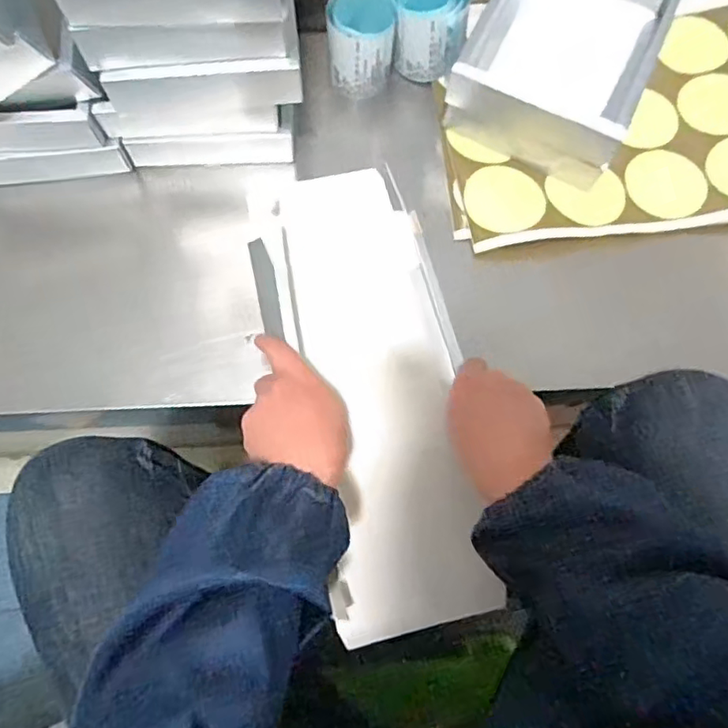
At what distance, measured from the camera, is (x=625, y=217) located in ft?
1.972

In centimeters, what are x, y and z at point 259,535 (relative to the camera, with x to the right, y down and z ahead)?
(-6.2, 10.0, 35.6)

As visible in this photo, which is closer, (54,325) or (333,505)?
(333,505)

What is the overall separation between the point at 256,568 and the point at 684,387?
1.145 feet

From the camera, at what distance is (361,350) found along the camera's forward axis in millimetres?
543

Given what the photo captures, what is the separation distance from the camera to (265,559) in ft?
1.152

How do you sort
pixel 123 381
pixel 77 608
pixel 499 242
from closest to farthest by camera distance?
1. pixel 77 608
2. pixel 499 242
3. pixel 123 381

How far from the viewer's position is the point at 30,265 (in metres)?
0.693

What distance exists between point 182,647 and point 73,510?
0.525ft

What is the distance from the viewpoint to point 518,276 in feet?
1.934

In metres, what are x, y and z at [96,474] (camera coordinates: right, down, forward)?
(-0.205, 0.084, 0.458)

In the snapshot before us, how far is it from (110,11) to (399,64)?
1.012ft

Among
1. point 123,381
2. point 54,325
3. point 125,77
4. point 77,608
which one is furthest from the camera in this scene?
point 123,381

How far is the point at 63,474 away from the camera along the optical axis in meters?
0.446

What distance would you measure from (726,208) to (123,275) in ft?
2.359

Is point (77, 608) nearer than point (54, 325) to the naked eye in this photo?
Yes

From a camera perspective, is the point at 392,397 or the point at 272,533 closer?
the point at 272,533

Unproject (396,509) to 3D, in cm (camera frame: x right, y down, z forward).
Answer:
(2.7, 12.3, 51.9)

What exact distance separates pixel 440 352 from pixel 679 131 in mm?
370

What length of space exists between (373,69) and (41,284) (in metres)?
0.467

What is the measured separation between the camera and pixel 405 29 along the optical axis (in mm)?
578

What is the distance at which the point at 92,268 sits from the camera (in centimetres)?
76.6

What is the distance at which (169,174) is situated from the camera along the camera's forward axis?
1.990 ft
